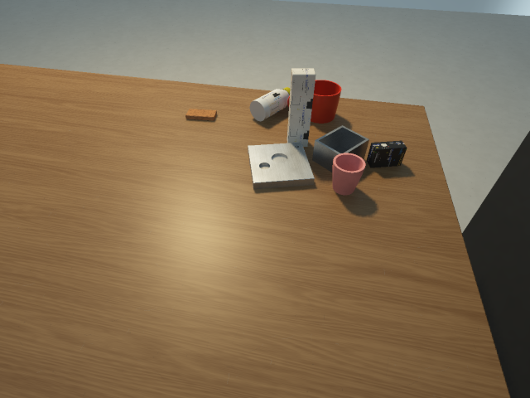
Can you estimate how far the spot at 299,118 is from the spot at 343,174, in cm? 14.4 centimetres.
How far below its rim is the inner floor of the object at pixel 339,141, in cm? 3.7 centimetres.
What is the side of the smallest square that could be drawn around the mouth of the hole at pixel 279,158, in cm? 2.8 centimetres.
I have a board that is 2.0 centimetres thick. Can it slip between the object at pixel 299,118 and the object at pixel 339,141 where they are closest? Yep.
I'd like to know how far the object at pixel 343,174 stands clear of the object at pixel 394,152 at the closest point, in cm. 5.1 centimetres.
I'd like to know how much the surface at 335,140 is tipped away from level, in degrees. 89°.
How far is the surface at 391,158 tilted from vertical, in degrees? 0°.
